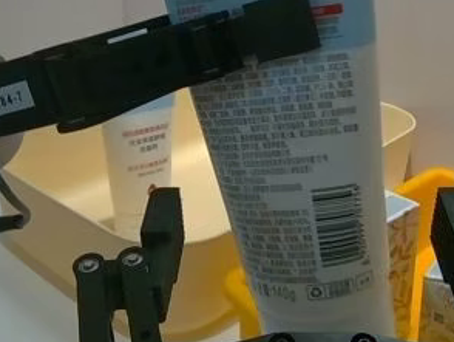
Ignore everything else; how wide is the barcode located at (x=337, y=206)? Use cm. 1.4
